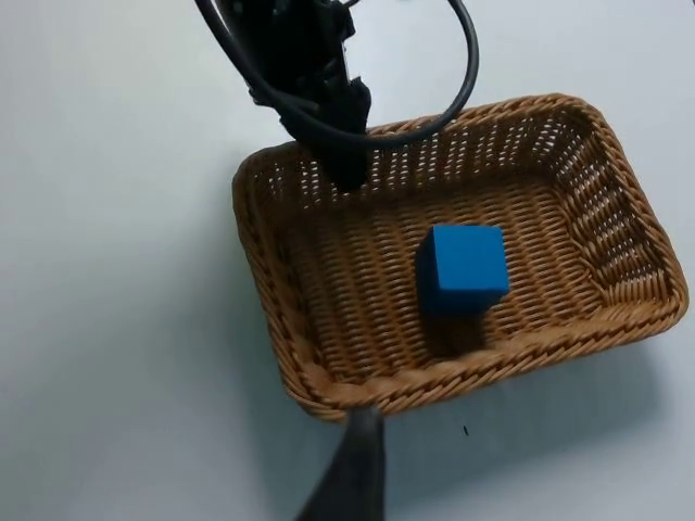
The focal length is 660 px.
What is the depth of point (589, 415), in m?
0.49
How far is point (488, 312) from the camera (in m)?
0.50
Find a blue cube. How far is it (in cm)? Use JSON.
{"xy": [465, 266], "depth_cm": 44.6}
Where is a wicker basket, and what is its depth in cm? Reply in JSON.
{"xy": [326, 358], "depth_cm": 46.5}
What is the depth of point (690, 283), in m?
0.55
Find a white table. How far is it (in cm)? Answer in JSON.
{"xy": [109, 217], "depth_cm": 48.4}
